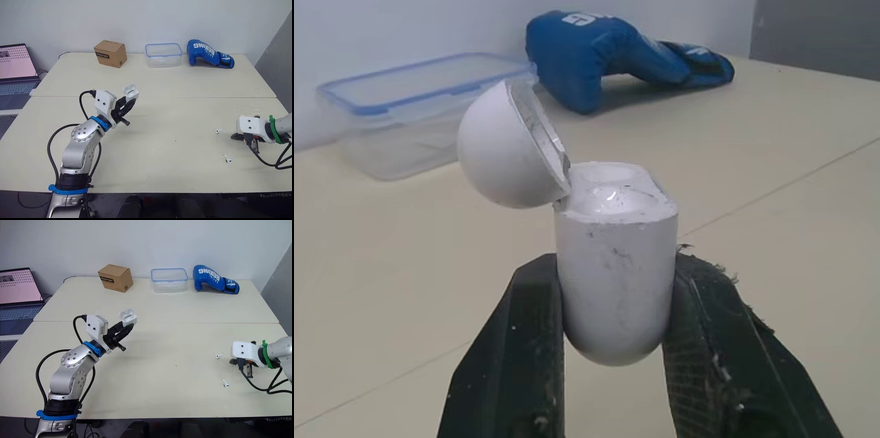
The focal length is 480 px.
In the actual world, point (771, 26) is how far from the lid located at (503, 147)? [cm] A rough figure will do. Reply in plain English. That's roughly 97 cm.
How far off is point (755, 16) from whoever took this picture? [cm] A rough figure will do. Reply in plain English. Estimated at 92 cm.
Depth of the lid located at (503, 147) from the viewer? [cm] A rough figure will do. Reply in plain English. About 7 cm from the camera.
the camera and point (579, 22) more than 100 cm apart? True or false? False
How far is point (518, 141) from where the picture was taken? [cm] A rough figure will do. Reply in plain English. I'd say 7 cm.
